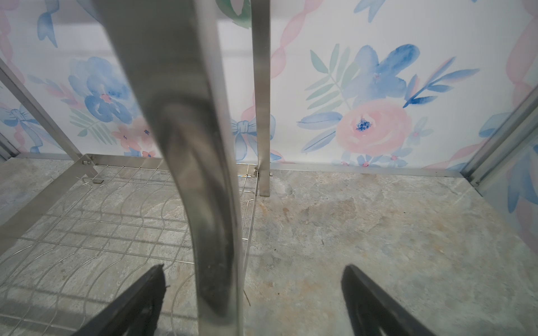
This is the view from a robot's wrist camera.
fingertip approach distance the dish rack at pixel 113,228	0.203 m
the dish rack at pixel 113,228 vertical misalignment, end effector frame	Down by 0.160 m
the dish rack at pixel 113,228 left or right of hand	Left
